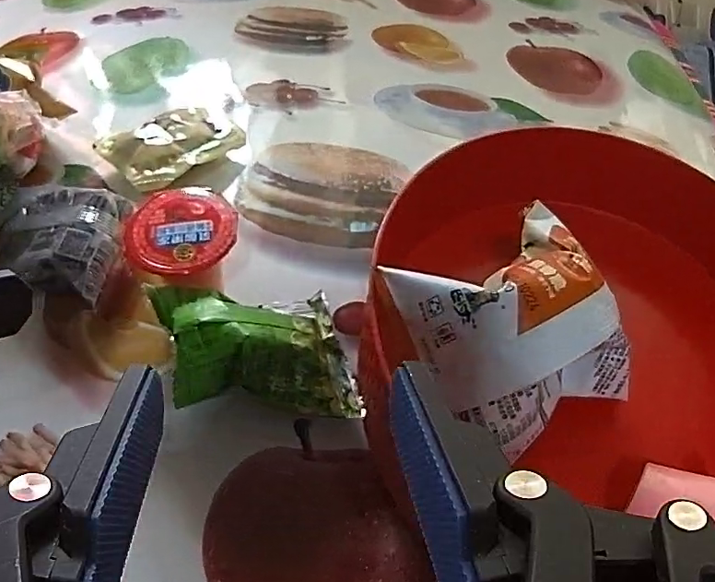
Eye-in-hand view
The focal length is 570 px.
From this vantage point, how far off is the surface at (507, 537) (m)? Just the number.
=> 0.078
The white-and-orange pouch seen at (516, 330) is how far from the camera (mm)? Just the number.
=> 167
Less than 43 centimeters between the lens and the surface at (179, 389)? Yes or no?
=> yes
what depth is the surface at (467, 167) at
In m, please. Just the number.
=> 0.248
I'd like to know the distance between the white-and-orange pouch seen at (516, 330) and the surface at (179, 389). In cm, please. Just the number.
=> 11.6
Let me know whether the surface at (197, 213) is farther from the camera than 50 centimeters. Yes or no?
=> no
